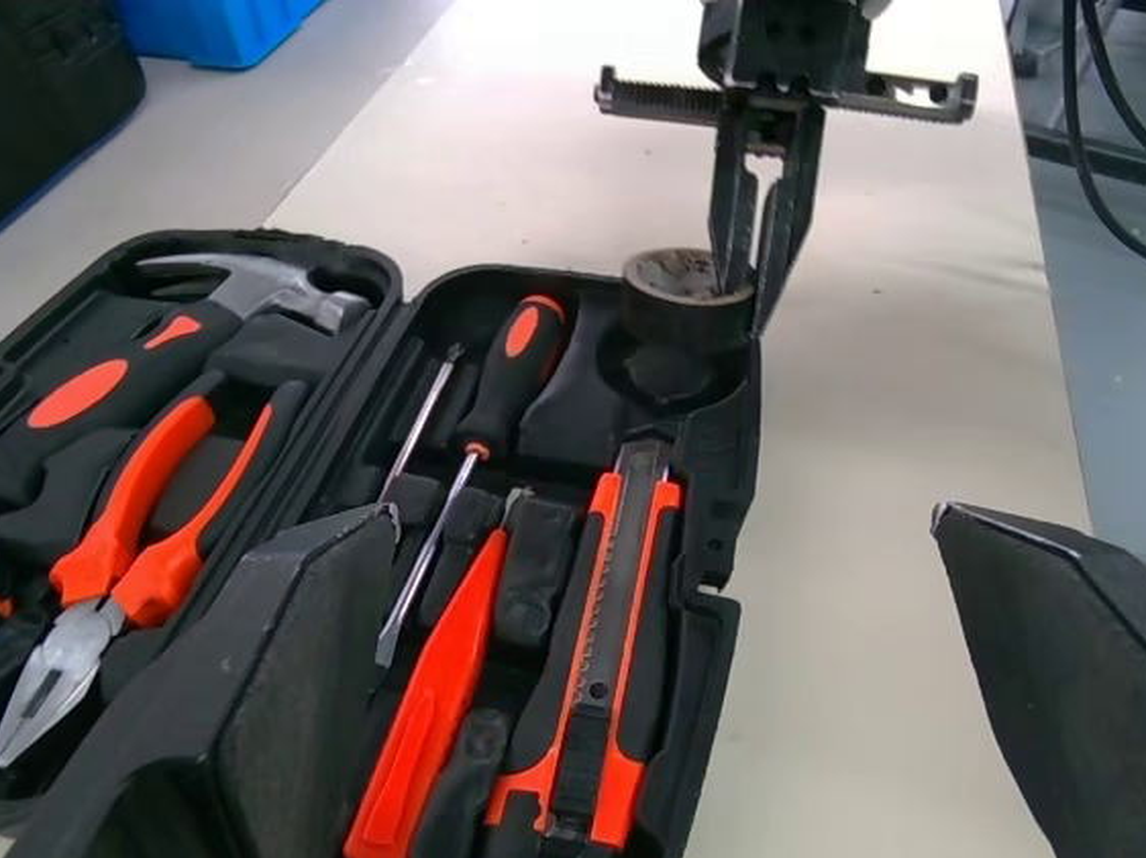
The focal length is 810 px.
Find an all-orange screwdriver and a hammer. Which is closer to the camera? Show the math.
All-orange screwdriver: pixel (431, 695), depth ≈ 22.3 cm
Hammer: pixel (219, 296), depth ≈ 33.2 cm
Depths: 22.3 < 33.2
Closer to the camera: all-orange screwdriver
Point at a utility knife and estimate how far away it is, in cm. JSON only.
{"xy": [604, 653], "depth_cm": 23.2}
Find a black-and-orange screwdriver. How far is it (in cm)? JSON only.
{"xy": [506, 376], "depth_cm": 29.8}
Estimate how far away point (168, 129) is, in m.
0.475
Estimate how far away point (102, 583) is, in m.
0.242
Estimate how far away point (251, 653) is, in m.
0.065
